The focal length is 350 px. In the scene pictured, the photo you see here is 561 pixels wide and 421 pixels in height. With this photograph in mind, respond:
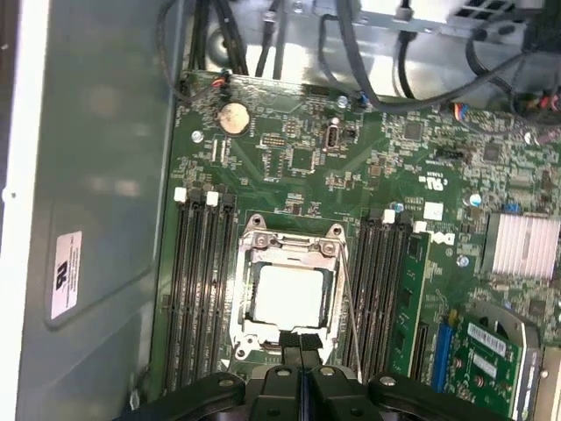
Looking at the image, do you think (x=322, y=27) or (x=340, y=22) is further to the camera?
(x=322, y=27)

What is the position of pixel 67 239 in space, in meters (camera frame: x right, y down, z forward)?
(-0.079, 0.009, 0.128)

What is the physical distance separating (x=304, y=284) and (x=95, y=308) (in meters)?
0.13

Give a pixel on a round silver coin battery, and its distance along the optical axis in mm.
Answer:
[234, 117], 231 mm

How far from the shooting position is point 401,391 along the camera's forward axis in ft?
0.34

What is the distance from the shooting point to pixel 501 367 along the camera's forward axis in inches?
7.45

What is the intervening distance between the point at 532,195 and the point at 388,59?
143mm

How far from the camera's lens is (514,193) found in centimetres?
24.8

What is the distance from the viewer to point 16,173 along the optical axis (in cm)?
8.9

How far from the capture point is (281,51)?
251 mm

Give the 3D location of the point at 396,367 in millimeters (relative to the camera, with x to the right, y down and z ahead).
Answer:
(79, 104, 235)

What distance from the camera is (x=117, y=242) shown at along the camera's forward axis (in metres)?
0.17

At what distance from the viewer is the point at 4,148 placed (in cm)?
8.8

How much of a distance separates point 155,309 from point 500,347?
0.22m

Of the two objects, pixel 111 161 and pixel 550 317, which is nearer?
pixel 111 161

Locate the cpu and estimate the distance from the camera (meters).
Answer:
[289, 294], 0.237 meters

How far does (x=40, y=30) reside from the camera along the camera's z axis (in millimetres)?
87

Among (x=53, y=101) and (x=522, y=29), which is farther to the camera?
(x=522, y=29)

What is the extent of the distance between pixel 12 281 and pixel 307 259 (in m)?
0.17

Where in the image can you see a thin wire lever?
(352,324)

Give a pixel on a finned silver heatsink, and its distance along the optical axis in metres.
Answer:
[526,246], 0.239 metres
